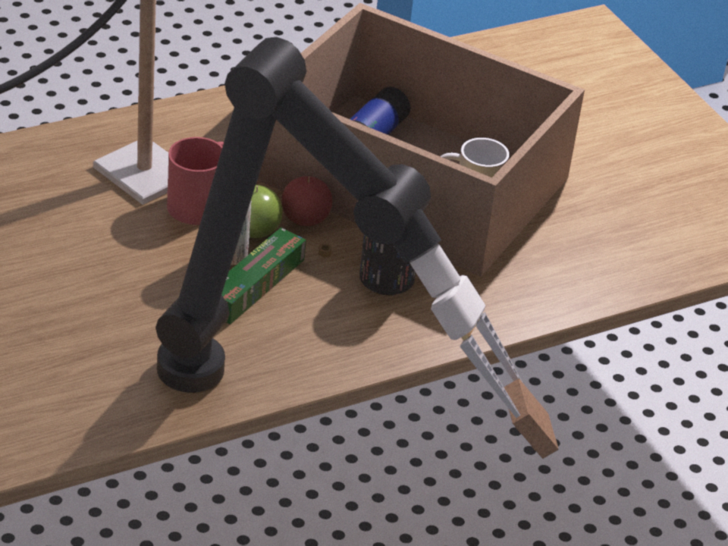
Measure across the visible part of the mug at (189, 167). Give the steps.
True size ~ 12.6 cm
Edges: (175, 218), (198, 137)
Size in the image = sqrt((198 - 175)**2 + (218 - 137)**2) = 84 px
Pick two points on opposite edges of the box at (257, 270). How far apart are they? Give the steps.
True size ~ 5.8 cm
Edges: (245, 257), (272, 287)
Size in the image = sqrt((272 - 245)**2 + (287 - 257)**2) = 40 px
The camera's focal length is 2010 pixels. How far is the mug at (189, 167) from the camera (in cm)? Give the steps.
Distance = focal length * true size / size in the image = 2010 * 12.6 / 84 = 301.5 cm
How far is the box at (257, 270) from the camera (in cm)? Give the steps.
Distance = focal length * true size / size in the image = 2010 * 5.8 / 40 = 291.4 cm
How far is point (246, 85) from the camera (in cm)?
238.3
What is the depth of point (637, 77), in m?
3.43
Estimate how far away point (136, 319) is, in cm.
284.4
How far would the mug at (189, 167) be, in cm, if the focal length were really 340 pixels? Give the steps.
Distance = focal length * true size / size in the image = 340 * 12.6 / 84 = 51.0 cm
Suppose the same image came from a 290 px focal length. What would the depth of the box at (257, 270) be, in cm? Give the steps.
Distance = focal length * true size / size in the image = 290 * 5.8 / 40 = 42.0 cm
